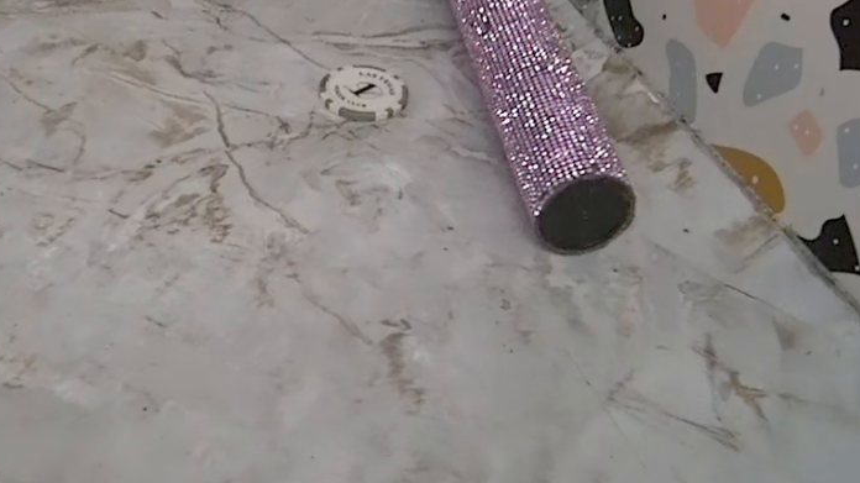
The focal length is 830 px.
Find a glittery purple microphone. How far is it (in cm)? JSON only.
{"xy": [554, 140], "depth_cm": 29.7}
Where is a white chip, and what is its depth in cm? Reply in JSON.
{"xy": [365, 94], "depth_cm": 37.0}
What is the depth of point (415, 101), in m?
0.373
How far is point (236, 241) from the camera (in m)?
0.299
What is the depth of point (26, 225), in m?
0.299
